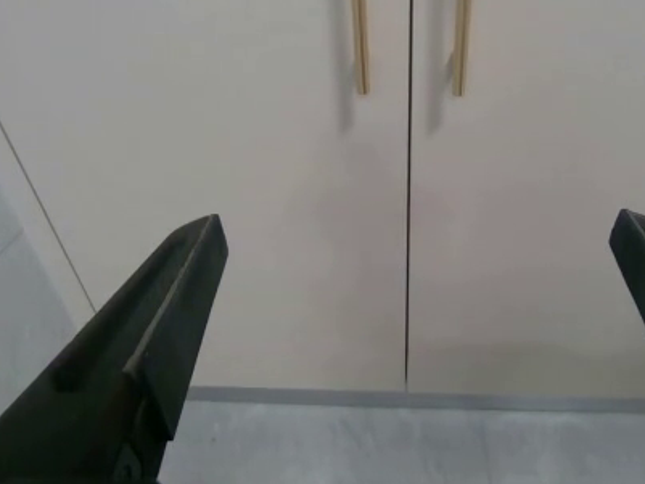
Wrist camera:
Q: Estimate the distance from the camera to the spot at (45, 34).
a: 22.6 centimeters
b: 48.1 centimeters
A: b: 48.1 centimeters
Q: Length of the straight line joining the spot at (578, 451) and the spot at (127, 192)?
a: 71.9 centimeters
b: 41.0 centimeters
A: a: 71.9 centimeters
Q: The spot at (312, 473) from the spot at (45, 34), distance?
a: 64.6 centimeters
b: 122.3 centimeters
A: a: 64.6 centimeters
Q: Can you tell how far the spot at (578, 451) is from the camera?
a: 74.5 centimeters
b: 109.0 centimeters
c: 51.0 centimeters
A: a: 74.5 centimeters
